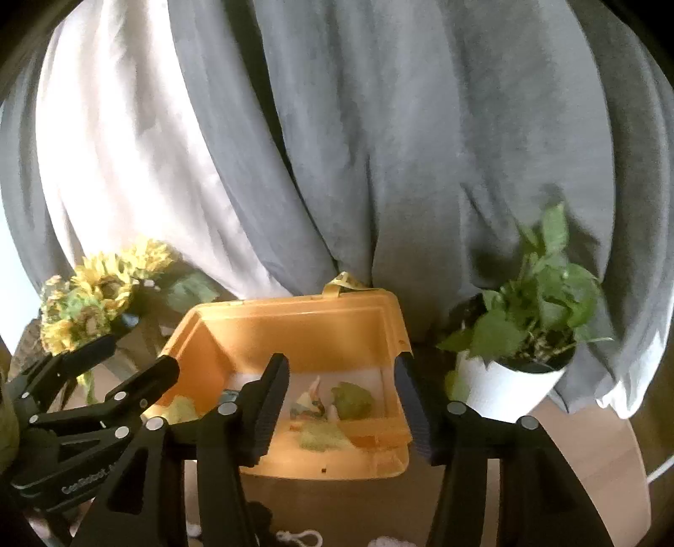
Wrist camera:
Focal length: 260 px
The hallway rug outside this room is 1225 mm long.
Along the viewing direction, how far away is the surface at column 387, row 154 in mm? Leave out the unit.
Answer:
216
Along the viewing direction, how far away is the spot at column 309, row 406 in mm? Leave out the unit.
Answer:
282
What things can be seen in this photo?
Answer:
There are black gripper fingers, an orange bin with small items in it, yellow flowers, a leafy plant in a white pot, and grey and white curtains above a table.
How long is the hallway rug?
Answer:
The hallway rug is 1225 mm long.
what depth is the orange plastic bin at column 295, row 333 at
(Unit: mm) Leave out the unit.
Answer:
345
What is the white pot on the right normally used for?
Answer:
Holding a plant
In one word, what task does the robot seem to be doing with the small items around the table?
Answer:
Sorting
